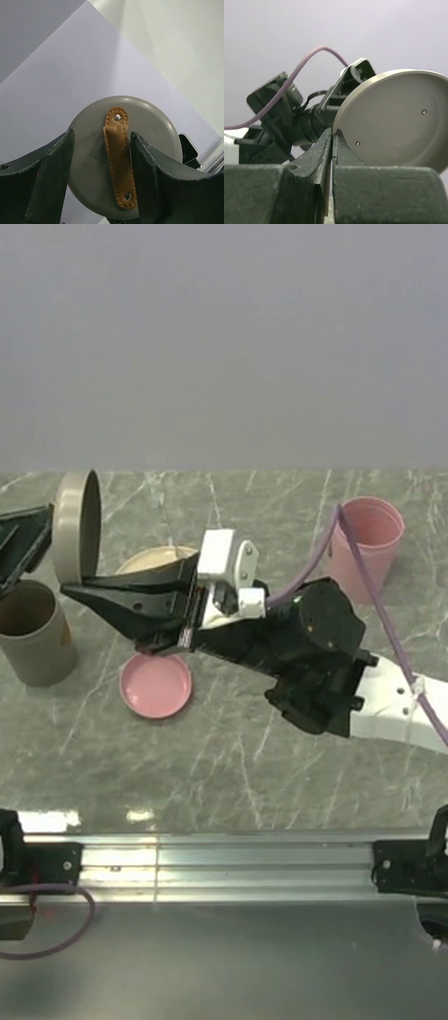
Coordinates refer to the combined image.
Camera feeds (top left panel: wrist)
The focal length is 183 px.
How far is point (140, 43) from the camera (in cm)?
97.3
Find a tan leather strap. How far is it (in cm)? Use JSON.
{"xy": [119, 156], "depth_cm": 14.0}
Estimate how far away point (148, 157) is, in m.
0.091
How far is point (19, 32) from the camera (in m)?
0.770
